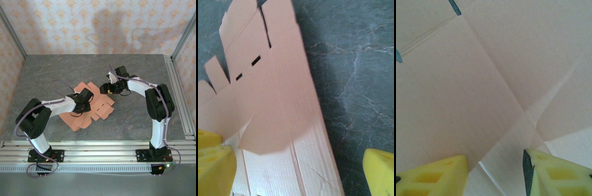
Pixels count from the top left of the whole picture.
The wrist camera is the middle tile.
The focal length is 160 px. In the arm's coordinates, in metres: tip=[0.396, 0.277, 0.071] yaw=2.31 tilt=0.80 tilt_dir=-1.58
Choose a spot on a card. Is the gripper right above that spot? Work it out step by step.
Card: at (272, 81)
Where the gripper would land: (332, 142)
Gap right in the image ≈ -0.068 m
Gap up in the image ≈ 0.055 m
Image right, in the arm's axes = (cos(yaw), sin(yaw)) = (cos(2.31), sin(2.31)) = (-0.674, 0.739)
Image up, in the arm's axes = (-sin(yaw), cos(yaw)) = (-0.739, -0.674)
Move = gap right · image right + gap up · image up = -0.068 · (-0.674, 0.739) + 0.055 · (-0.739, -0.674) = (0.005, -0.087) m
Target = tip + move = (0.396, 0.277) + (0.005, -0.087) = (0.401, 0.190) m
Distance to move = √(0.005² + (-0.087)²) = 0.087 m
Lined up (within 0.02 m)? 0.087 ≥ 0.02, so no
